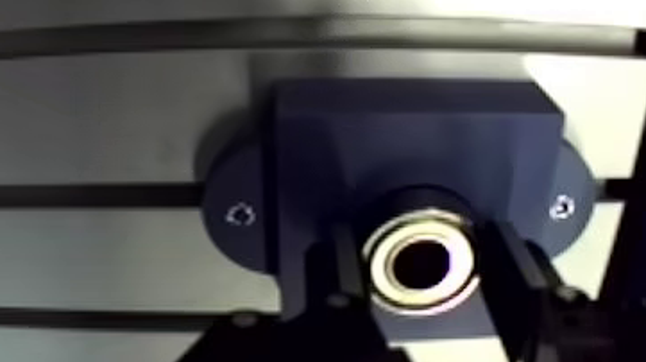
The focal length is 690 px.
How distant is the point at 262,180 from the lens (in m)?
0.191

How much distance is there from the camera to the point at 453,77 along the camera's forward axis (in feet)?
0.614

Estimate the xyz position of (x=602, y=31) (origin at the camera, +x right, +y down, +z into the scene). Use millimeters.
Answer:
(84, -45, 191)

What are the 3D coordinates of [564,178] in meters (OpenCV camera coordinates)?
(0.072, -0.001, 0.196)

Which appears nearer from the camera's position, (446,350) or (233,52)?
(233,52)

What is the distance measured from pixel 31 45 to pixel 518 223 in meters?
0.147

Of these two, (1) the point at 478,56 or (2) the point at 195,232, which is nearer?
(1) the point at 478,56

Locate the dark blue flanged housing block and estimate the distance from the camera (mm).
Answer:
[416, 140], 170 mm

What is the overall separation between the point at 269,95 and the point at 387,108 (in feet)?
0.122

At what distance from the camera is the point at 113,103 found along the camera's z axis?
18.9cm

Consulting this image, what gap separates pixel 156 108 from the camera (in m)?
0.190

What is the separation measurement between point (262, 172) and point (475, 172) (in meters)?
0.058

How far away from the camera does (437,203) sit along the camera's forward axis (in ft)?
0.561

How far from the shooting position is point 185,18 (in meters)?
0.178

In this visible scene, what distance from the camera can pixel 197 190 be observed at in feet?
0.688

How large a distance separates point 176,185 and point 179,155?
0.015m

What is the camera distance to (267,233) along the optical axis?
193mm

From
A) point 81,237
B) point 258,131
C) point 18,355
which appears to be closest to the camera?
point 258,131
